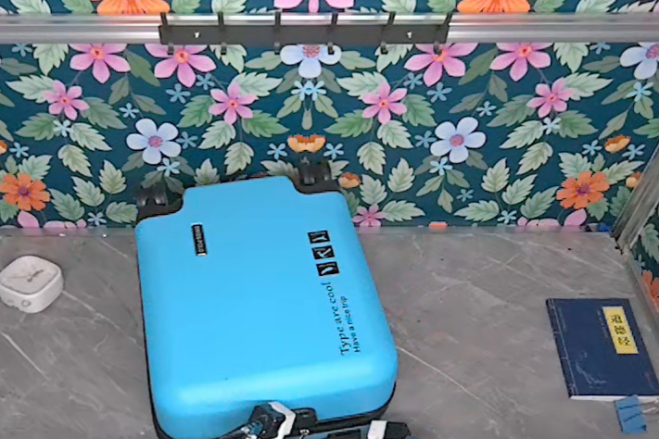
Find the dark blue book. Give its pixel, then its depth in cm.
(601, 345), 106.0 cm
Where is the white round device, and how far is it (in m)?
(27, 283), 1.101 m
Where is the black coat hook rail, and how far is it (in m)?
(278, 34), 0.932 m
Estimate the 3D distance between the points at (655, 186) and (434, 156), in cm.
38.2
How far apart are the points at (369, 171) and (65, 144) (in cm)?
51.2
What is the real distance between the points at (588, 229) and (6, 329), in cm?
103.8
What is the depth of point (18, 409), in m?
0.999
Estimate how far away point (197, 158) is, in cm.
114.5
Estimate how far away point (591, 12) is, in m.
0.940
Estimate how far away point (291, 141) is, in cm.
111.7
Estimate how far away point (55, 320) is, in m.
1.101
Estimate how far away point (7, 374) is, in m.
1.039
